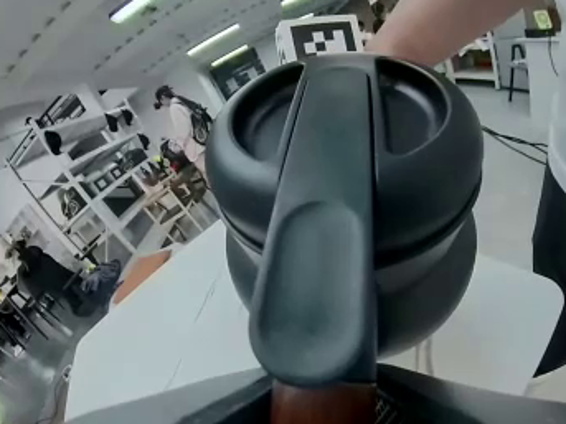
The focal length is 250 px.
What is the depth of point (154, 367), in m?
0.328
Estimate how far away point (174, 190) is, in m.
2.731
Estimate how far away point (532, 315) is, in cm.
18.0
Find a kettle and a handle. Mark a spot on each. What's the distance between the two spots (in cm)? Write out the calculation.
Kettle: pixel (345, 164), depth ~ 7.4 cm
Handle: pixel (312, 315), depth ~ 6.6 cm
Difference in the image plane ~ 4.5 cm
Depth difference = 7.4 - 6.6 = 0.8 cm
Total distance = sqrt(difference in the image plane**2 + depth difference**2) = sqrt(4.5**2 + 0.8**2) = 4.6 cm
